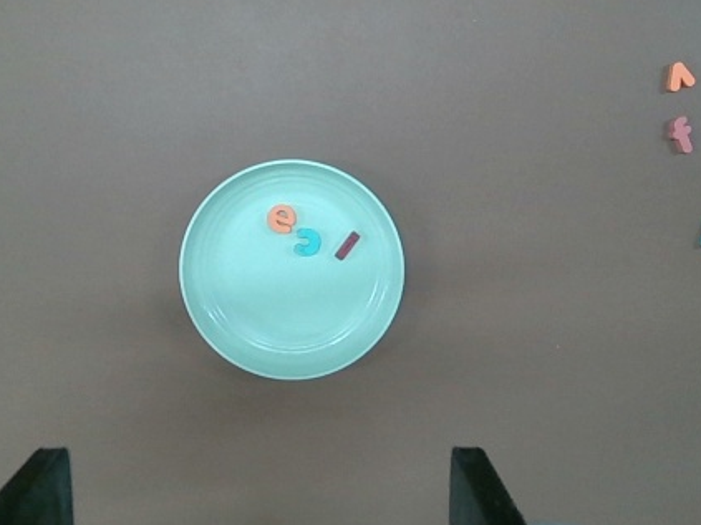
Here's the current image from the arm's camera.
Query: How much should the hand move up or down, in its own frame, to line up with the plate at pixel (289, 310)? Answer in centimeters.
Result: down by 5.8 cm
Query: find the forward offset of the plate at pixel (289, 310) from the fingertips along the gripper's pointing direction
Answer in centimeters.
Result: 41.9 cm
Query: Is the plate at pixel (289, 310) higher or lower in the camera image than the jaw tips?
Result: higher
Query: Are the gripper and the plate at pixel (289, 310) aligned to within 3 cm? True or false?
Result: false
